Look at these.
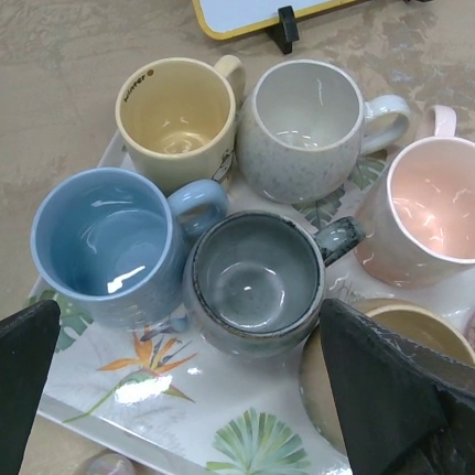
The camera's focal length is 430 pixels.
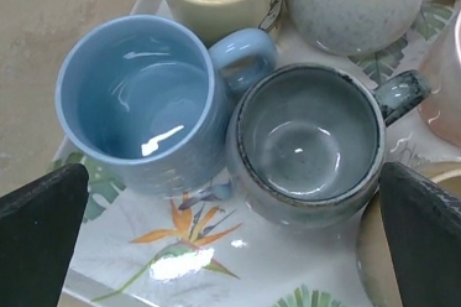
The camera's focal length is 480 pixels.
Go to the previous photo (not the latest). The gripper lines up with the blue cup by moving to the left.
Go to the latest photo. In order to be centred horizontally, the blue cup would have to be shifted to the right.
